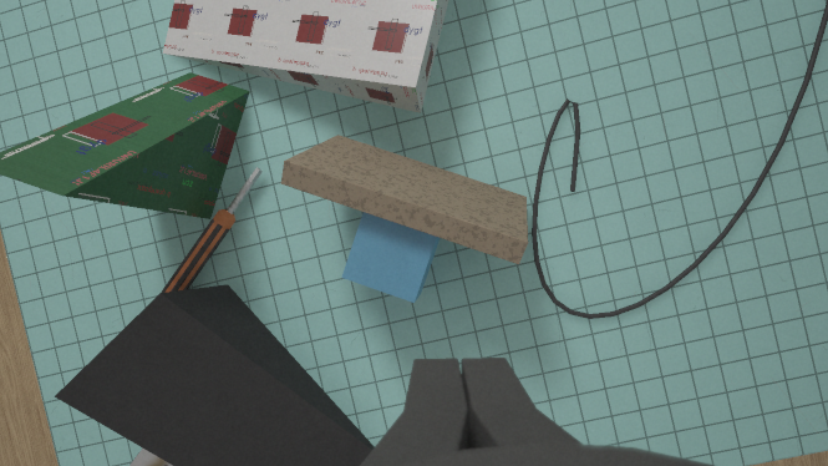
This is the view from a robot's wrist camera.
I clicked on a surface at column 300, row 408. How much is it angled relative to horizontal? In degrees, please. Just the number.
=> 25
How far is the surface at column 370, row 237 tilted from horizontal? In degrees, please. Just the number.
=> 0
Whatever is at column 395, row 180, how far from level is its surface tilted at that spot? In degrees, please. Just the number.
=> 65
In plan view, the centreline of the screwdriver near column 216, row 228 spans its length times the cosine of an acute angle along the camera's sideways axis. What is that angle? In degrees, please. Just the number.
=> 53
